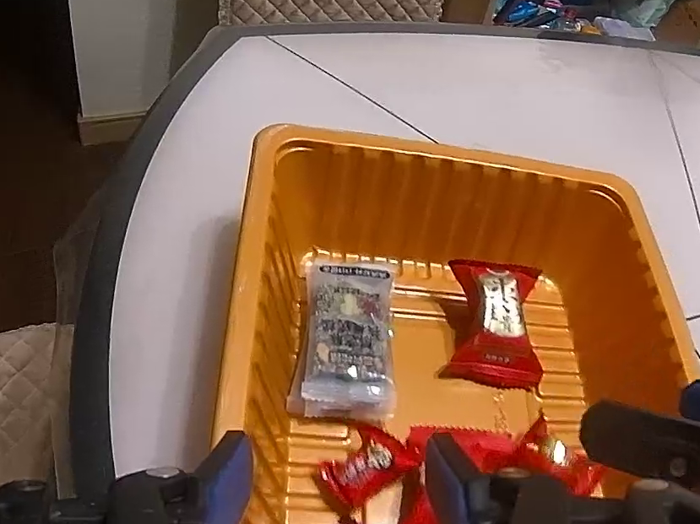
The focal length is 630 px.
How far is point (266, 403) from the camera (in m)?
0.249
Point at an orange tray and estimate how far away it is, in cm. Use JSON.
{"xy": [322, 193], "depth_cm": 33.2}
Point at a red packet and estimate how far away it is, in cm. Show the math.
Position in the image: (496, 353)
Opposite edges: (492, 386), (498, 264)
Size in the image = sqrt((498 - 492)^2 + (386 - 264)^2) = 122 px
Physical size ≈ 6.3 cm
Distance from the camera = focal length * physical size / size in the image = 630 * 6.3 / 122 = 32.5 cm
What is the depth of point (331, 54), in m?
0.499
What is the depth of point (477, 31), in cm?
56.8
